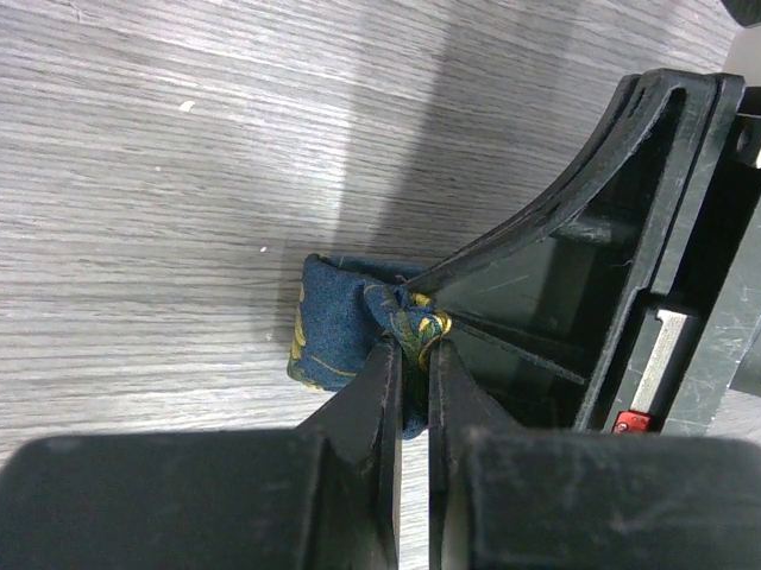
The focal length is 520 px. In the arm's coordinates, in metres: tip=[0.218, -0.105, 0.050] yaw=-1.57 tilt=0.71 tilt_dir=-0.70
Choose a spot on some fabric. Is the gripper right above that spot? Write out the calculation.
Fabric: at (357, 308)
Going straight down, the gripper lands at: (360, 304)
Gap right in the image ≈ -0.015 m
Gap up in the image ≈ 0.014 m
Image right, in the arm's axes = (cos(yaw), sin(yaw)) = (cos(-1.57), sin(-1.57)) = (0.001, -1.000)
Image up, in the arm's axes = (-sin(yaw), cos(yaw)) = (1.000, 0.001)
Move = gap right × image right + gap up × image up = -0.015 × (0.001, -1.000) + 0.014 × (1.000, 0.001) = (0.014, 0.015) m
Goal = tip + move = (0.218, -0.105) + (0.014, 0.015) = (0.232, -0.090) m
Length of the move = √(0.014² + 0.015²) = 0.021 m
Lined up (within 0.02 m)? 0.021 ≥ 0.02, so no
